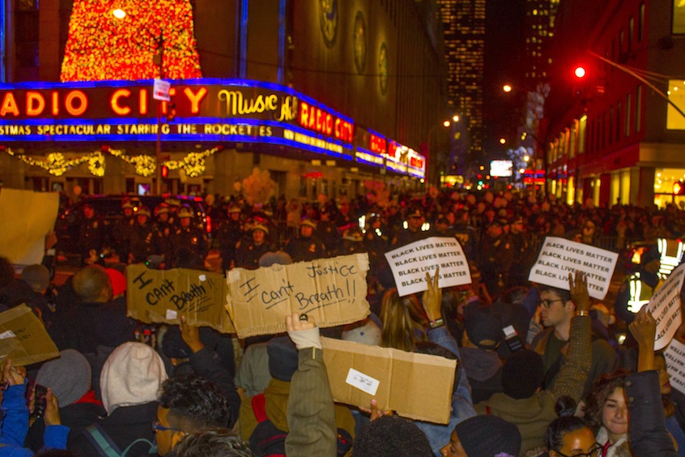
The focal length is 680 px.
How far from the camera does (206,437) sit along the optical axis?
8.82ft

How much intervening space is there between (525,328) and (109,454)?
3960mm

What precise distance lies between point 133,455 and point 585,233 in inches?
425

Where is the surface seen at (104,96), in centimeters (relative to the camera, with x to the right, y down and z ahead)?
(-1069, -594, 3121)

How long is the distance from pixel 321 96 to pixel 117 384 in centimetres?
3725

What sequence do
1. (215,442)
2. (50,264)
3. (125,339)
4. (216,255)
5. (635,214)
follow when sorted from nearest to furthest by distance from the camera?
(215,442)
(125,339)
(50,264)
(216,255)
(635,214)

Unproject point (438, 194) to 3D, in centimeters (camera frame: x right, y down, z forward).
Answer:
(581, -203, 4106)

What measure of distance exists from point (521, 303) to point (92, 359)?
4.08 metres

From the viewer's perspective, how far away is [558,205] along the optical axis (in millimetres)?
28590

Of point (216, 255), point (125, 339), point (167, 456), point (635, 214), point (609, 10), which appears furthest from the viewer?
point (609, 10)

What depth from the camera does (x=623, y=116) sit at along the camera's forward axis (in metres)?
38.4

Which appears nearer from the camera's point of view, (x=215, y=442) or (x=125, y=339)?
(x=215, y=442)

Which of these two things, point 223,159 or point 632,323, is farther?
point 223,159

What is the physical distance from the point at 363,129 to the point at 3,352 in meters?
47.5

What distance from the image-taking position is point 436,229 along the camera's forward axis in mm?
13359

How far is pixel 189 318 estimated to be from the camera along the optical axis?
5.13m

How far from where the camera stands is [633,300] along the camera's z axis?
8484mm

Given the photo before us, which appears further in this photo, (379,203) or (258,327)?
(379,203)

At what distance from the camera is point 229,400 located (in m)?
4.15

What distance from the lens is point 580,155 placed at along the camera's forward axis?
58.1 meters

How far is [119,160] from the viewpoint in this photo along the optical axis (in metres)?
34.4

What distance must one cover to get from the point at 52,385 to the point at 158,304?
3.69ft

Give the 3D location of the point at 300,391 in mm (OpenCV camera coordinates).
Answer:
(-182, 717, 2990)
